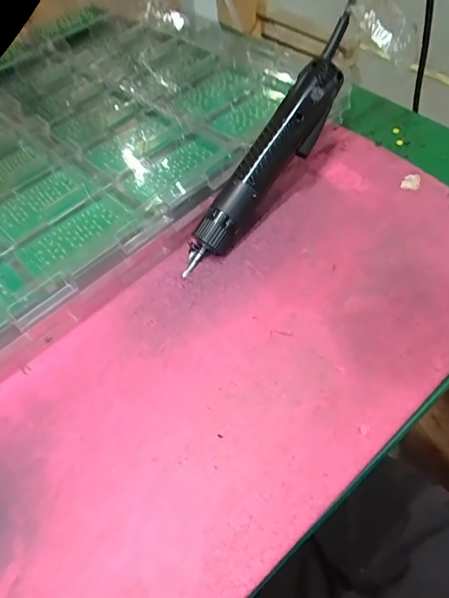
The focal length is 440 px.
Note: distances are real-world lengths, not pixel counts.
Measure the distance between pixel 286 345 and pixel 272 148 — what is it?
170 millimetres

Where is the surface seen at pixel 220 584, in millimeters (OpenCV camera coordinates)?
(-2, 168, 256)

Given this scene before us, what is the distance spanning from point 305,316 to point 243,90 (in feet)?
0.921

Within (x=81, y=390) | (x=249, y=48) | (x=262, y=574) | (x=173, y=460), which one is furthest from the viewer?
(x=249, y=48)

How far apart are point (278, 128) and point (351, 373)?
0.214m

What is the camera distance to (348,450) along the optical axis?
0.292 meters

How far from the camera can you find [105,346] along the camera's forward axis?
1.153 ft

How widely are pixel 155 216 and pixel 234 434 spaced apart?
0.204 metres

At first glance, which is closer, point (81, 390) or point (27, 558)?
point (27, 558)

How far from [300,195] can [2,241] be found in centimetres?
28.0

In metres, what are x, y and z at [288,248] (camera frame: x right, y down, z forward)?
(0.057, -0.046, 0.392)

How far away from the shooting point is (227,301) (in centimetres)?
36.7

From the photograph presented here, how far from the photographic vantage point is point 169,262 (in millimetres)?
395

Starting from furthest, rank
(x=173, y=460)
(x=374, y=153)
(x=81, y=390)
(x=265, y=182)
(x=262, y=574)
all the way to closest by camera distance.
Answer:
(x=374, y=153) → (x=265, y=182) → (x=81, y=390) → (x=173, y=460) → (x=262, y=574)

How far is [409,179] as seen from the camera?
0.423m

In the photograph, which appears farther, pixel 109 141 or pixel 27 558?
pixel 109 141

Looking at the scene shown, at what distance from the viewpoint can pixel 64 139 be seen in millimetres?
474

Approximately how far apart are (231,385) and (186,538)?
4.09 inches

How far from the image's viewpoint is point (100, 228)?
15.45 inches

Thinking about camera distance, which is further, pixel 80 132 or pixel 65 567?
pixel 80 132

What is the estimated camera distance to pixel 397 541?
0.432 metres

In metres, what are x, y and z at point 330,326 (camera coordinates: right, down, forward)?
(0.085, 0.022, 0.347)

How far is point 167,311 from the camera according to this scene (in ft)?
1.199
